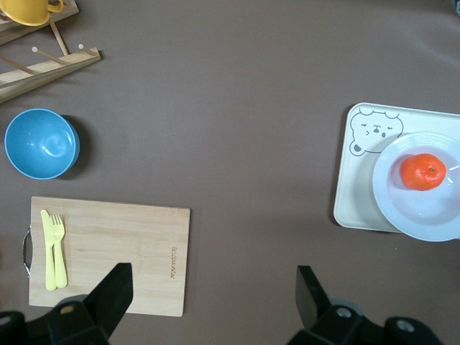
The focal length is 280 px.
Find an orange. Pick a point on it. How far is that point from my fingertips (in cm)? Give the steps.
Where the fingertips would meet: pixel (214, 280), depth: about 16.4 cm
Orange: pixel (422, 172), depth: about 54.3 cm
Ahead = object depth - fingertip depth = 54.3 - 16.4 = 37.9 cm
Right of the fingertips: about 38.4 cm
Down from the fingertips: about -6.9 cm
Straight-line distance = sqrt(ahead^2 + right^2 + down^2) = sqrt(37.9^2 + 38.4^2 + (-6.9)^2) = 54.4 cm
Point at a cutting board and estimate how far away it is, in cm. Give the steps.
Position in the image: (108, 233)
Edges: (32, 250), (186, 262)
Span in pixels = sqrt((186 - 32)^2 + (262 - 250)^2) = 154 px
True span: about 32.8 cm
Distance = focal length * true span / span in pixels = 280 * 32.8 / 154 = 59.6 cm
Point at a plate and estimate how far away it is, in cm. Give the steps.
Position in the image: (427, 215)
Edges: (416, 132), (416, 238)
Span in pixels = 238 - 132 = 106 px
True span: about 22.6 cm
Distance = focal length * true span / span in pixels = 280 * 22.6 / 106 = 59.7 cm
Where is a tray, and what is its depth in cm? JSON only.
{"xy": [374, 125], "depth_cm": 58.9}
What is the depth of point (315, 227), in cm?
60.8
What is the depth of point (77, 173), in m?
0.585
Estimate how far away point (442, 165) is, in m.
0.544
